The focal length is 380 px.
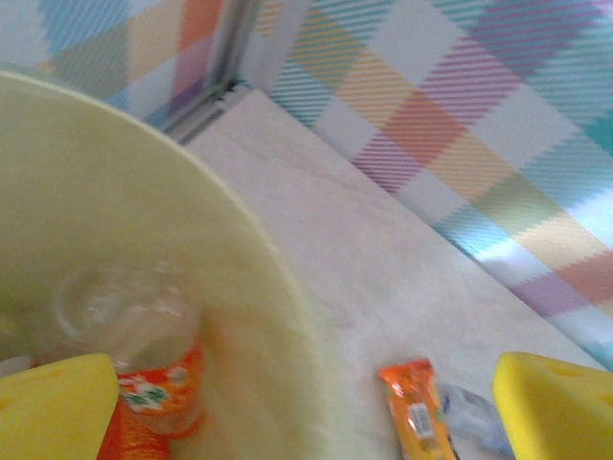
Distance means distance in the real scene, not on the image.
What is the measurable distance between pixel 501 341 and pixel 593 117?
1.137 ft

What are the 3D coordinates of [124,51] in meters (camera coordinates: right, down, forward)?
(-0.182, -0.186, 0.385)

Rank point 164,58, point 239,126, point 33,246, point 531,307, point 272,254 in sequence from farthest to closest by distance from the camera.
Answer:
point 531,307, point 239,126, point 164,58, point 33,246, point 272,254

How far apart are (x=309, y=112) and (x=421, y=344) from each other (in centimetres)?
39.0

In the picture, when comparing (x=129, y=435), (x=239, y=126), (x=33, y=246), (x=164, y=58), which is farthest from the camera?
(x=239, y=126)

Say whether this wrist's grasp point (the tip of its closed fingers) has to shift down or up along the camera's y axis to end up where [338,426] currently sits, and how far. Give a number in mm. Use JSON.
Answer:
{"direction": "down", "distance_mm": 34}

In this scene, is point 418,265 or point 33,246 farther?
point 418,265

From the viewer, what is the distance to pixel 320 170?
1.938 feet

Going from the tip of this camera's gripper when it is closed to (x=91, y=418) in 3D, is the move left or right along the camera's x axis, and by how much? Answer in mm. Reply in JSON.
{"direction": "left", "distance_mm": 47}

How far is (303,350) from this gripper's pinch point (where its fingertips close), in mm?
57

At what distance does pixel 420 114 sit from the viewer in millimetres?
514

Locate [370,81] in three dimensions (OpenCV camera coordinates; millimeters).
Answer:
(95, -206, 517)

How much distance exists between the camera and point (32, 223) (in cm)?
21.4

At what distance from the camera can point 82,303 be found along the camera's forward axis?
22.9cm

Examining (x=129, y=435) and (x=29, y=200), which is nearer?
(x=29, y=200)

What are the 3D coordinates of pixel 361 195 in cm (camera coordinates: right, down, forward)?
(9.7, -5.8, 60.2)

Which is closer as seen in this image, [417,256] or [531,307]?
[417,256]

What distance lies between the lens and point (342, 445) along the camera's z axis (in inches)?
5.11

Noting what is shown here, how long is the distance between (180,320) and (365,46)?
42.4 cm

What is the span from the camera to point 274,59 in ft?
1.86

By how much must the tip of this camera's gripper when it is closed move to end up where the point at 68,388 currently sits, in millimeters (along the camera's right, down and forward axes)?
(-48, -3, -18)

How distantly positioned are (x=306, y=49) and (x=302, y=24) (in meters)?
0.03

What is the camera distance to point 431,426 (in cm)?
41.4

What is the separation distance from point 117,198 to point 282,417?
137 mm

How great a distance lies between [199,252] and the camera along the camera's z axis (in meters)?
0.20

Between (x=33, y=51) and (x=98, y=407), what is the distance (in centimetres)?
31.7

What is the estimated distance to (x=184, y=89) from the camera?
0.56m
